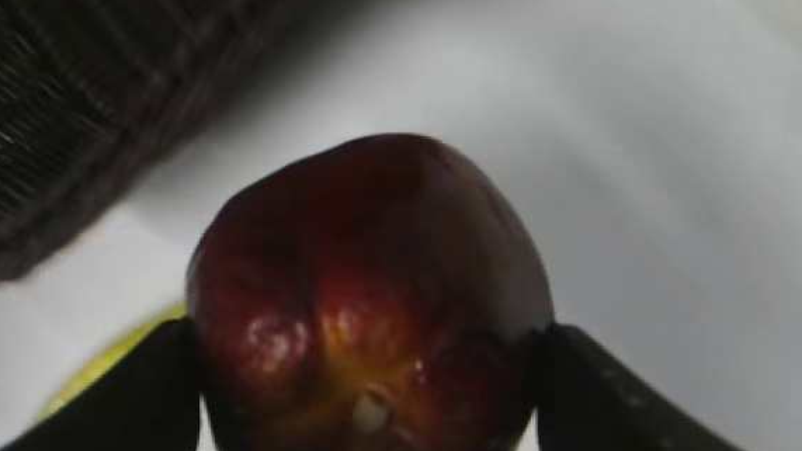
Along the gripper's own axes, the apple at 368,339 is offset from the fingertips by 0.0 cm to the left, 1.8 cm up and 1.6 cm back.
